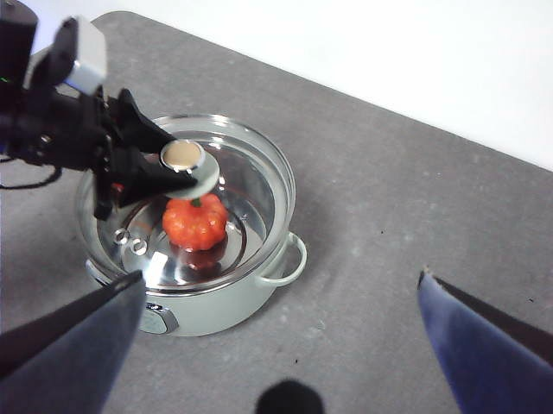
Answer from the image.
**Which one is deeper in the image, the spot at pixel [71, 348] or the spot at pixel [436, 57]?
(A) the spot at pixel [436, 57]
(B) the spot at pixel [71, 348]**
(A)

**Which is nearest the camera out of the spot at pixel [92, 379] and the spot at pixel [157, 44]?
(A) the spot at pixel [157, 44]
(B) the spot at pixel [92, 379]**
(B)

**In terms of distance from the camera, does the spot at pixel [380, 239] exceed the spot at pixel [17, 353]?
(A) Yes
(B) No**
(A)

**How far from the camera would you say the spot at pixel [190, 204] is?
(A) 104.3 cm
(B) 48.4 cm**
(B)

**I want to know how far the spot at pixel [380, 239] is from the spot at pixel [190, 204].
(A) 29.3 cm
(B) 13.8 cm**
(A)

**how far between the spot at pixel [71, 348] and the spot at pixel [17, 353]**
1.3 cm.

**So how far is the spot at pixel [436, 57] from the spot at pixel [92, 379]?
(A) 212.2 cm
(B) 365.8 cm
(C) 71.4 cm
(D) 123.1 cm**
(C)

